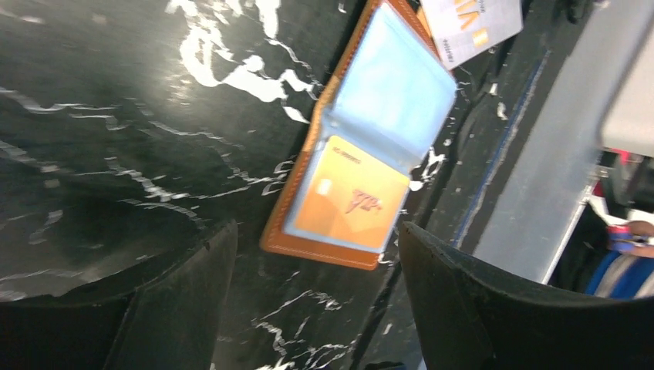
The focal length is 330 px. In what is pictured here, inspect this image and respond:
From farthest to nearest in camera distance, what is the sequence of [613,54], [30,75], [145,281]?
[613,54] → [30,75] → [145,281]

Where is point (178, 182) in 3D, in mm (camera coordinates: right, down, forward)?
(-63, -3, 147)

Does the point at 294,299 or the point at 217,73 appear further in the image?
the point at 294,299

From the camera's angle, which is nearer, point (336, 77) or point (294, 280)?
point (336, 77)

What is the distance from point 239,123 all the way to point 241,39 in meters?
0.036

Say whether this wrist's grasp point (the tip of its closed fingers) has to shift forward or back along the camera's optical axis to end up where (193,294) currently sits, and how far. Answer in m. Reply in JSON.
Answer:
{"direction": "back", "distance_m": 0.050}

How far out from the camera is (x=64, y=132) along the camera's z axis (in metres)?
0.116

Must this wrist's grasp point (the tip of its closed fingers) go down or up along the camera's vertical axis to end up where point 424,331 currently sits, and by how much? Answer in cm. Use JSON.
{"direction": "down", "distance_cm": 3.1}

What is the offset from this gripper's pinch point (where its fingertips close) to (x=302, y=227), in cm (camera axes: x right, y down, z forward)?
(-0.8, 0.4, 3.6)

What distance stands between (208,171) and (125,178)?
34mm

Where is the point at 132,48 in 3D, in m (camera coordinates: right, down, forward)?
(-0.069, -0.051, 0.120)

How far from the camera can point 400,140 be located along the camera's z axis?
216 mm

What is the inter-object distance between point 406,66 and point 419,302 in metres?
0.131

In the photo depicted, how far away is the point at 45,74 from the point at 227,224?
0.080 m

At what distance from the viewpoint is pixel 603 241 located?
0.912m

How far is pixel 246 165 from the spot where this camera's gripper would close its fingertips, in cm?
4.8

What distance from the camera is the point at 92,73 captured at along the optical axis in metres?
0.115

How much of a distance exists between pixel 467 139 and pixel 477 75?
0.057m

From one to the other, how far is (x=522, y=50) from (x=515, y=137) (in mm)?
90

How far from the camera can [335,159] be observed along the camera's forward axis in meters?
0.185

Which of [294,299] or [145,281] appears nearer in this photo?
[145,281]

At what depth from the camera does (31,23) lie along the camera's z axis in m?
0.102

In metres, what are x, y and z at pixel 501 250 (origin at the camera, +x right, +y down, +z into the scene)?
(0.246, 0.084, 0.452)

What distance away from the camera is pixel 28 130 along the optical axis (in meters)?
0.109

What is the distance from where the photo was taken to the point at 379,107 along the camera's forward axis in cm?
19.3

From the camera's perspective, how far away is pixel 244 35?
14.4 centimetres

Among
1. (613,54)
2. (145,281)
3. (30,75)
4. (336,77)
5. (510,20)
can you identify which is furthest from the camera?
(613,54)
